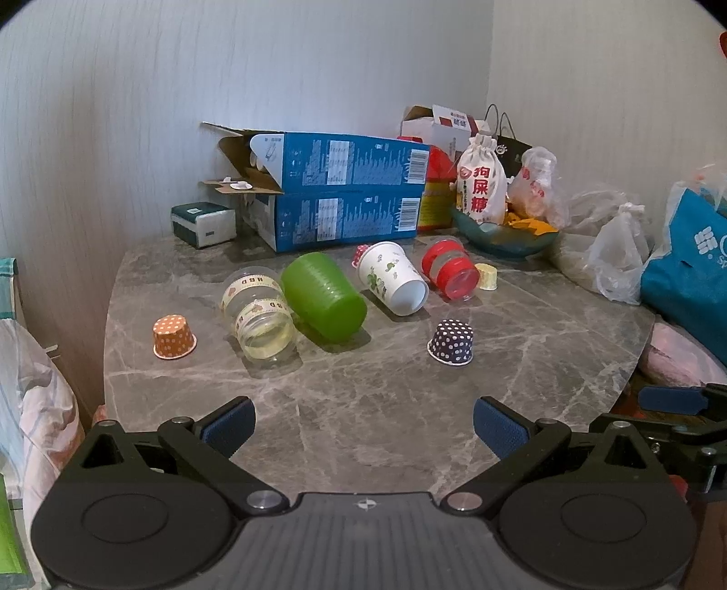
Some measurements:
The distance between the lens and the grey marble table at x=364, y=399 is 11 inches.
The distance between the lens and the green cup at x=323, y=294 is 13 inches.
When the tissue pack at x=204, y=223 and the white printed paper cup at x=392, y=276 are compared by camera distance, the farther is the tissue pack.
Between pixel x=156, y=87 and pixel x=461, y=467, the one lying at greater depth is pixel x=156, y=87.
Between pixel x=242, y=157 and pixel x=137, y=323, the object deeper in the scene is pixel x=242, y=157.
